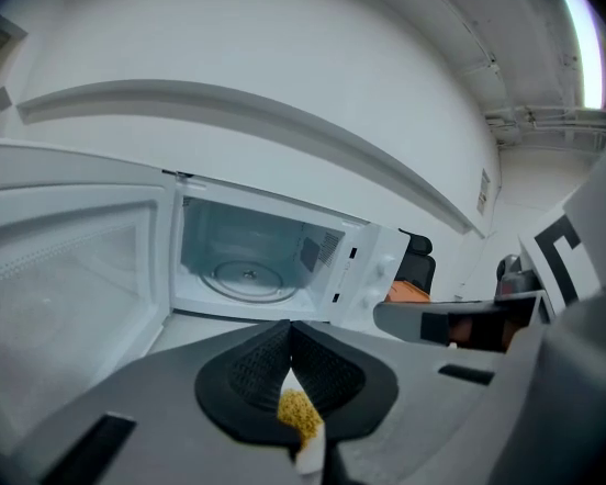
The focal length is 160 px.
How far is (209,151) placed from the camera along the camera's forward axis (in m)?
0.738

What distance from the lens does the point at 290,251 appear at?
0.556 m

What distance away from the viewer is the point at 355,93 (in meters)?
0.757

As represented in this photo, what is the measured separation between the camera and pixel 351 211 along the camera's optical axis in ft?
3.644

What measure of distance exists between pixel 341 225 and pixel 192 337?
324 millimetres

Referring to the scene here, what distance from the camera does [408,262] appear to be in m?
1.182

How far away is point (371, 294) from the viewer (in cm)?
31.6

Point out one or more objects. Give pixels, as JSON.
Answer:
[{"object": "plate", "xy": [310, 455]}]

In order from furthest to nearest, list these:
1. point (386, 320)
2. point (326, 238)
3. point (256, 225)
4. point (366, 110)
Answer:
point (366, 110)
point (256, 225)
point (326, 238)
point (386, 320)

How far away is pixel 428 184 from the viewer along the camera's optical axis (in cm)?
114.3

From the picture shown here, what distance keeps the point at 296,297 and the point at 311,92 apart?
966 millimetres

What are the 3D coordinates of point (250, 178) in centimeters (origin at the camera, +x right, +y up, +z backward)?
(-28.4, 35.5, -84.9)

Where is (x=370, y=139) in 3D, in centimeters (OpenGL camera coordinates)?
(40.8, 60.8, -86.5)

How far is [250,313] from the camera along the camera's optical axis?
0.291m

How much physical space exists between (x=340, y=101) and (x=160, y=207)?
1.021m

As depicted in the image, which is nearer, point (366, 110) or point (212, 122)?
point (212, 122)

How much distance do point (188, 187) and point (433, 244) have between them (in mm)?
2060

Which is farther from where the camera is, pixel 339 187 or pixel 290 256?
pixel 339 187
